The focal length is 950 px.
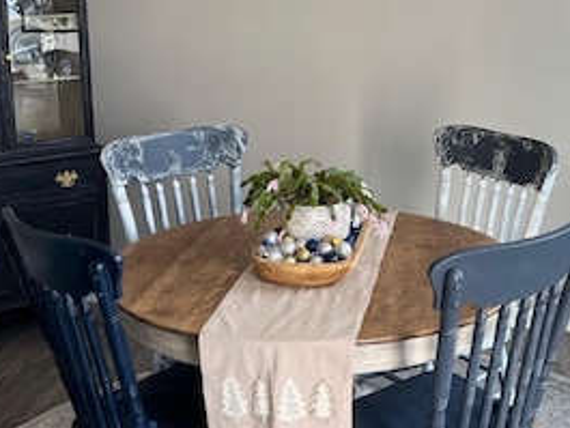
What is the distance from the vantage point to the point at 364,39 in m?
3.82

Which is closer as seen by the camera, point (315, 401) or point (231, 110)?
point (315, 401)

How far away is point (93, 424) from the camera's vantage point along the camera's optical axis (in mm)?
2306

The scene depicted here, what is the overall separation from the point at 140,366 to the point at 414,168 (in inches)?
52.7

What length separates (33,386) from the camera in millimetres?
3590

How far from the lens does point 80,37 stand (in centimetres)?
385

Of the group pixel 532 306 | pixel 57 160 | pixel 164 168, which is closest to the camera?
pixel 532 306

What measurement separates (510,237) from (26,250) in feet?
5.49

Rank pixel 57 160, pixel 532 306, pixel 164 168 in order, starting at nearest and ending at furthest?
pixel 532 306 < pixel 164 168 < pixel 57 160

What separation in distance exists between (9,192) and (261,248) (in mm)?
1668

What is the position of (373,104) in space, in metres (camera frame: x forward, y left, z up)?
(3.88, -0.36, 0.45)

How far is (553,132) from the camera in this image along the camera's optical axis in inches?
146

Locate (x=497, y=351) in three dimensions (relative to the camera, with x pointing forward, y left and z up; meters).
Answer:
(1.99, -0.45, -0.29)

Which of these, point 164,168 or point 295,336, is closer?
point 295,336

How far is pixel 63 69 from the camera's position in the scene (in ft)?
12.8

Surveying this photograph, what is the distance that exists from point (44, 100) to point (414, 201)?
157 centimetres

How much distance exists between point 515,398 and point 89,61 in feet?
7.93

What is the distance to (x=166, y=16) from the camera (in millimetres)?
4019

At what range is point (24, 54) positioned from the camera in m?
3.81

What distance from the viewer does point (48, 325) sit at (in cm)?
221

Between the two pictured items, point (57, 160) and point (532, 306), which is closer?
point (532, 306)

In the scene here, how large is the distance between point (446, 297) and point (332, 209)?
596mm

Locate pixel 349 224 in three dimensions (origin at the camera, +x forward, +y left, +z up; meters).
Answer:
(2.47, -0.17, -0.03)
